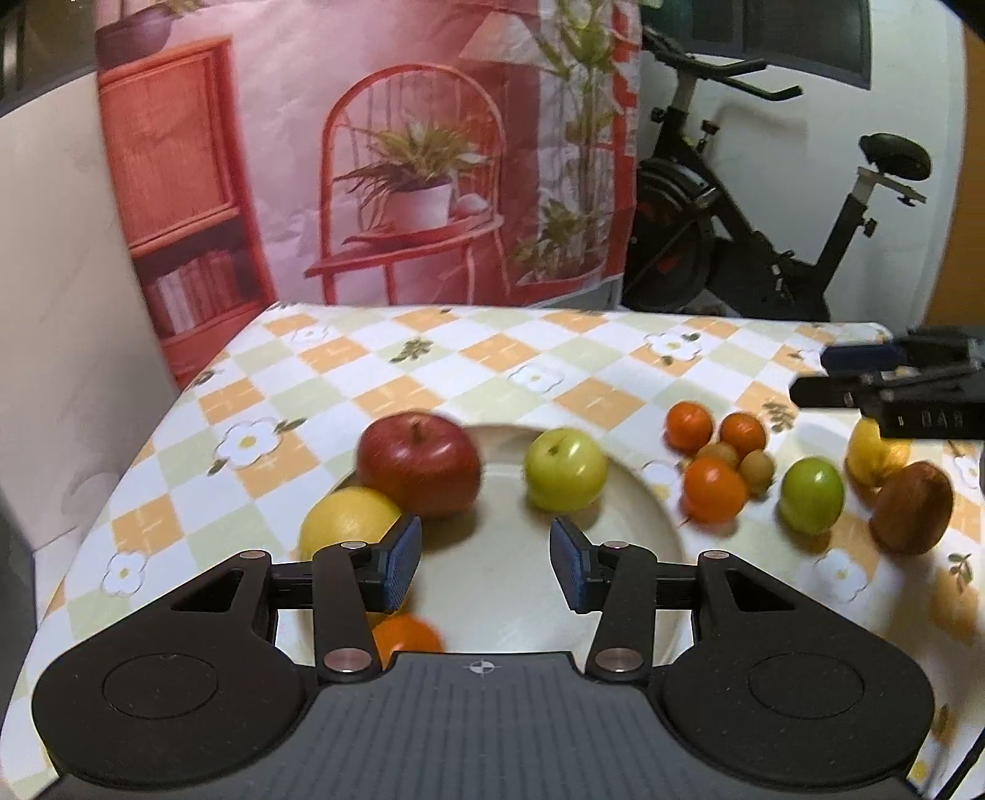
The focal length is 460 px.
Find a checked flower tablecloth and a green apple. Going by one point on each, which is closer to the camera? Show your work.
Checked flower tablecloth: pixel (468, 364), depth ≈ 40.8 cm
Green apple: pixel (565, 471), depth ≈ 24.1 cm
Compare the depths: 24.1 < 40.8
Closer: green apple
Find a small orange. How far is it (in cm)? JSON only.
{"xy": [407, 637], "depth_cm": 17.3}
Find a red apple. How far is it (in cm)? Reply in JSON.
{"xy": [419, 462], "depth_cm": 22.7}
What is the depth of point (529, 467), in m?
0.251
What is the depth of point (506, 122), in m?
0.833
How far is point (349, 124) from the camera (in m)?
0.640
